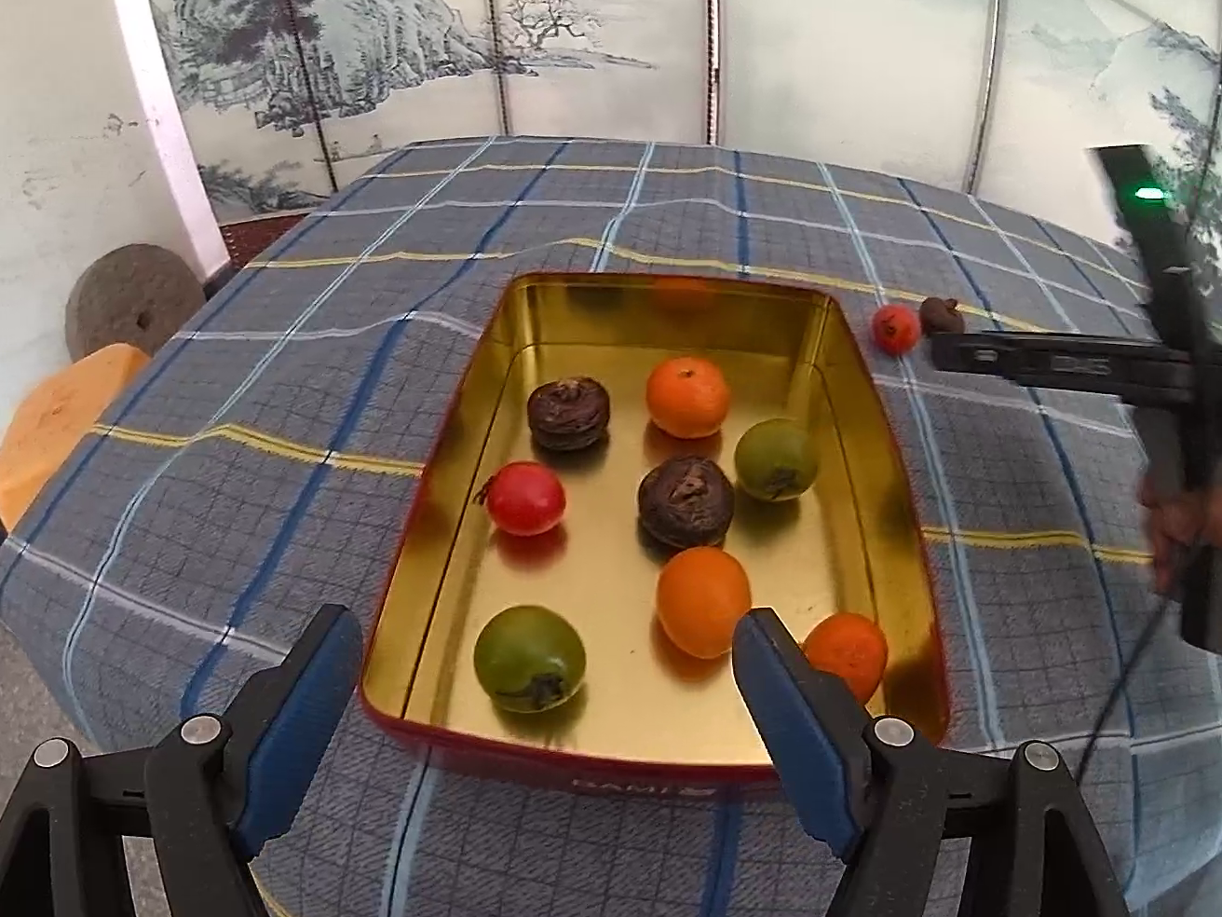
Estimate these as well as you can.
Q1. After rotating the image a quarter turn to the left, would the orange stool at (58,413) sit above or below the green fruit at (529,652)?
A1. below

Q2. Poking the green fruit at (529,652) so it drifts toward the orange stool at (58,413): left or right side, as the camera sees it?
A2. right

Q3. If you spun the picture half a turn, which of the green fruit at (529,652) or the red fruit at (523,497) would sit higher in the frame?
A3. the green fruit

